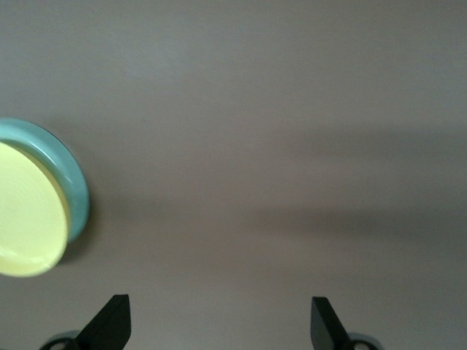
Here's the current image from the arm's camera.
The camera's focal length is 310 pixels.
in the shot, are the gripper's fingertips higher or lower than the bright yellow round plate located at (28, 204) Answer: lower
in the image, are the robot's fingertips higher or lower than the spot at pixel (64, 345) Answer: higher
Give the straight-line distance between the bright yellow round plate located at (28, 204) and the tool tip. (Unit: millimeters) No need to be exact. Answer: 340 mm
